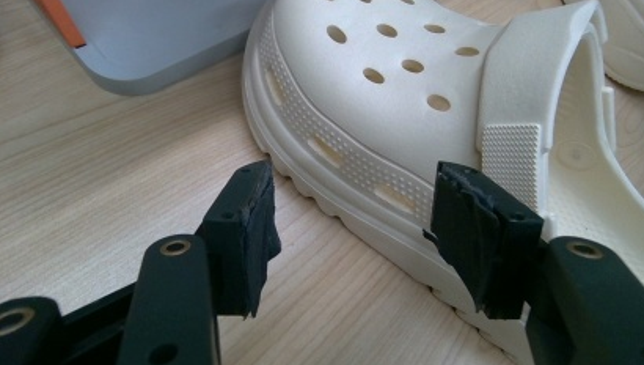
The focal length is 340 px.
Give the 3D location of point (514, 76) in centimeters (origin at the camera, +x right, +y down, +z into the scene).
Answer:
(6.3, -3.5, 11.1)

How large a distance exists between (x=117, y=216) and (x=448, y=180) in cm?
13.9

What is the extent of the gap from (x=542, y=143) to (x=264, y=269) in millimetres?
91

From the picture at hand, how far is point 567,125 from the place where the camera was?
162 millimetres

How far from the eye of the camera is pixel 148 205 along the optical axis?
6.15 inches

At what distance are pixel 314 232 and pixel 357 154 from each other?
0.050 metres

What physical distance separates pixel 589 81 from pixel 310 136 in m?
0.122

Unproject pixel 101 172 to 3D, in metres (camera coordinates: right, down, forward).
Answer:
(-0.102, -0.005, 0.157)

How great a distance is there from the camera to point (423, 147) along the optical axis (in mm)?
128

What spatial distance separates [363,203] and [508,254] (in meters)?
0.083

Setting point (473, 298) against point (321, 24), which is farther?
point (321, 24)

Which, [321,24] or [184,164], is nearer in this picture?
[321,24]

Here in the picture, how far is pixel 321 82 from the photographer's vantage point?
0.139 metres

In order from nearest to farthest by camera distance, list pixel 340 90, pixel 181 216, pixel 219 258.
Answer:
pixel 219 258
pixel 340 90
pixel 181 216

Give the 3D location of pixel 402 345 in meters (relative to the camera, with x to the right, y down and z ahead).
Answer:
(0.038, 0.076, 0.159)

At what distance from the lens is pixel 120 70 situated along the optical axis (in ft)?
0.548

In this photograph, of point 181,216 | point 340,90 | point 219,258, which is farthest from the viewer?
point 181,216

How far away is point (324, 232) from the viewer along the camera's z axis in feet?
0.564

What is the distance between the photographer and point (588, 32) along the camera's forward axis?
12.7 cm

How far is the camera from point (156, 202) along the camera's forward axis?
157 millimetres

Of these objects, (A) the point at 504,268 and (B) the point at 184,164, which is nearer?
(A) the point at 504,268

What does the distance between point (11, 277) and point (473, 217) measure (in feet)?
0.554

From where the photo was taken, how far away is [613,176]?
16.2cm
